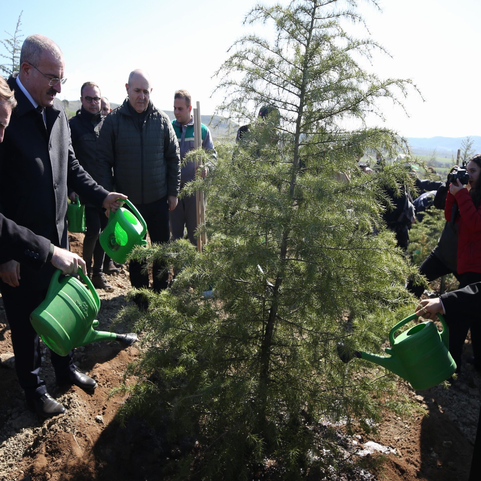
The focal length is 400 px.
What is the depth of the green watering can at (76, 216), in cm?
431.6
